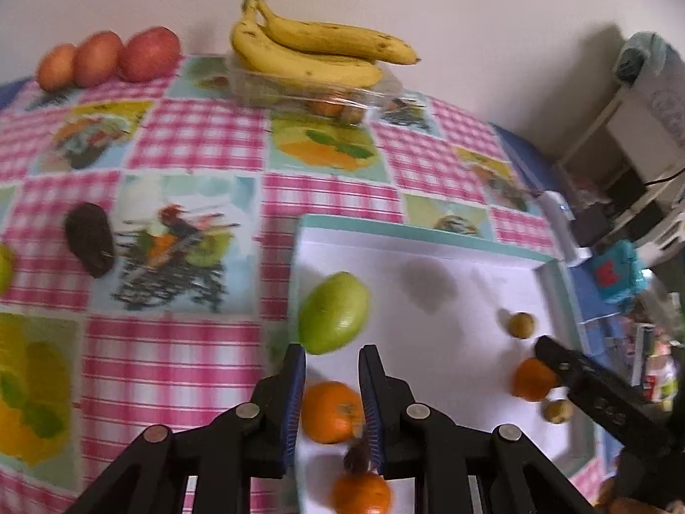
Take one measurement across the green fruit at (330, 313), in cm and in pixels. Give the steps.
Actual span ≈ 3.5 cm
Opposite edges: (310, 293), (354, 337)
Span in pixels = √((354 − 310)² + (337 − 293)²) = 62 px
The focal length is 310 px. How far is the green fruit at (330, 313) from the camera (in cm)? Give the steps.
Distance from the camera = focal length × actual span / span in pixels = 310 × 3.5 / 62 = 17.5 cm
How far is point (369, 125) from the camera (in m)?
0.32
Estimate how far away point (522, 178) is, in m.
0.40
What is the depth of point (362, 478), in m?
0.14
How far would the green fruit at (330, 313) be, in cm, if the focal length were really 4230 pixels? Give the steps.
Distance from the camera = focal length × actual span / span in pixels = 4230 × 3.5 / 62 = 238.8 cm
